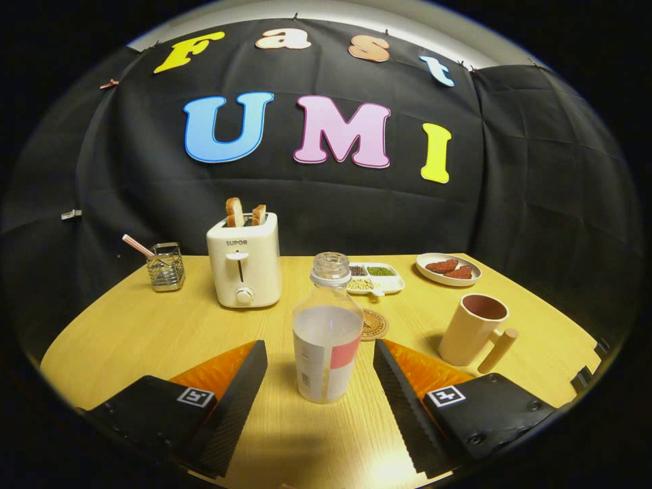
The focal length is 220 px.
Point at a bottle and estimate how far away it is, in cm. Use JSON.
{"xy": [327, 314], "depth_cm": 15.7}
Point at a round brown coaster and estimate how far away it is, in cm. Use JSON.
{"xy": [375, 327], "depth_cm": 34.1}
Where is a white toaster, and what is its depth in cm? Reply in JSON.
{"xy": [242, 246], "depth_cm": 33.6}
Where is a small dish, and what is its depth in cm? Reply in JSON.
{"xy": [426, 259], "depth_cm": 63.5}
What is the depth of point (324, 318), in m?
0.156
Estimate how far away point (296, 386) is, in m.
0.223
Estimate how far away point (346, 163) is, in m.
0.691
